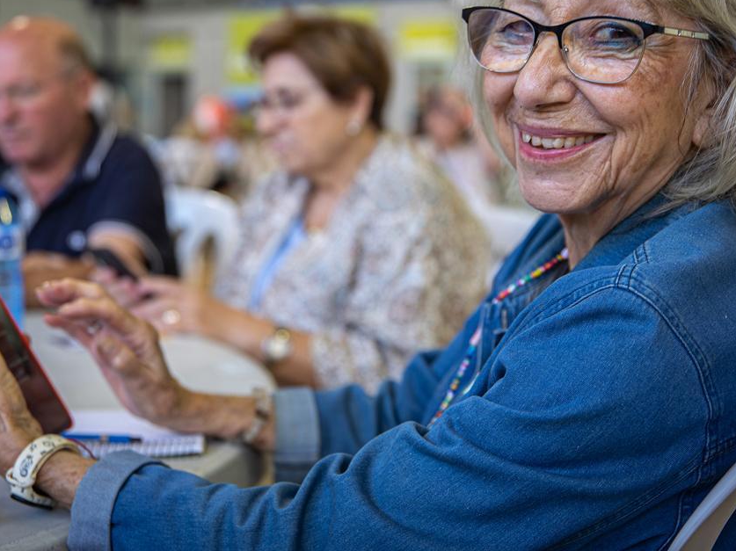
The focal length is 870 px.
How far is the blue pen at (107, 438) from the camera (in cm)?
115.4
